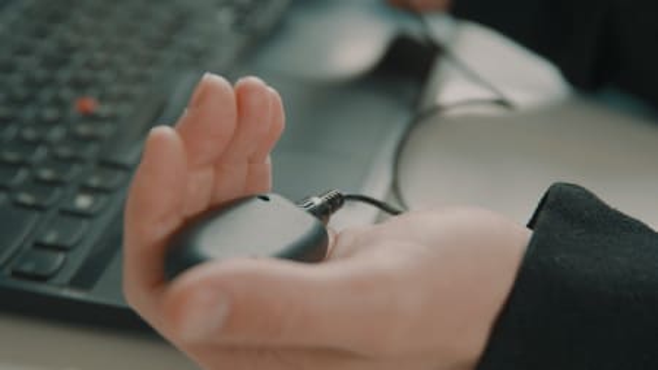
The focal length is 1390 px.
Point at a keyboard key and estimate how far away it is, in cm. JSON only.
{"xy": [38, 263], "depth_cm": 41.7}
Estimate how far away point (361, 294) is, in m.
0.340
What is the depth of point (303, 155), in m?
0.499
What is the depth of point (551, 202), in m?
0.408
